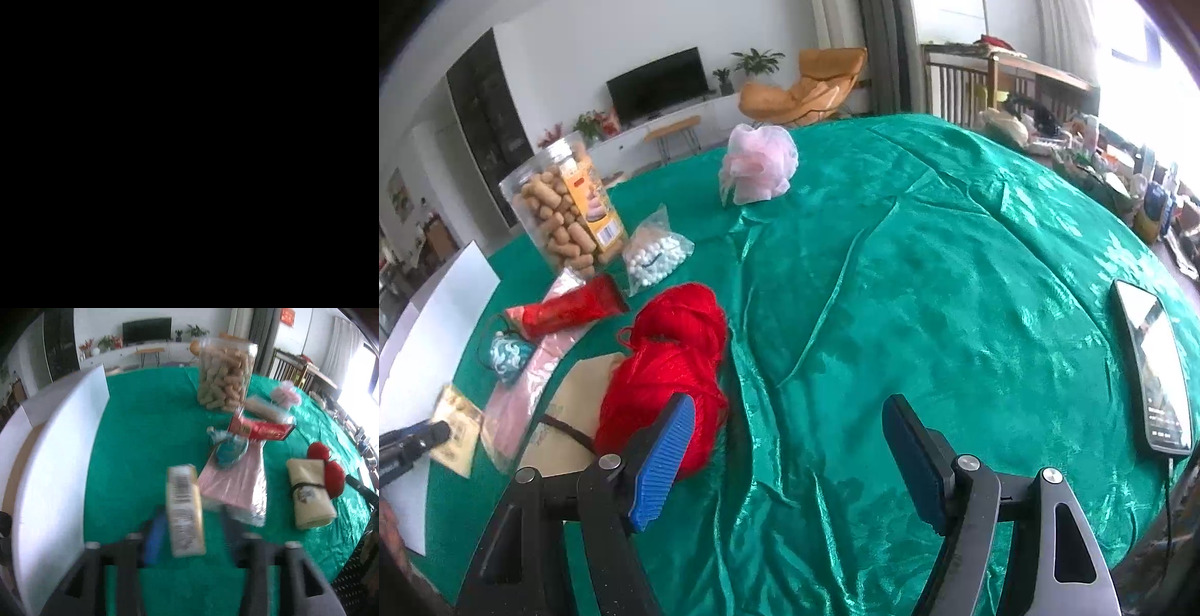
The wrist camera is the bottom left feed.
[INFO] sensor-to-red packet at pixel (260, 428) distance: 19.8 cm
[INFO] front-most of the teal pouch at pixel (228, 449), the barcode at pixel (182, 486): the barcode
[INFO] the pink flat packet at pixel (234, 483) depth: 17.8 cm
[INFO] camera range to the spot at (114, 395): 32.2 cm
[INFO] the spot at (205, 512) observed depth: 16.8 cm
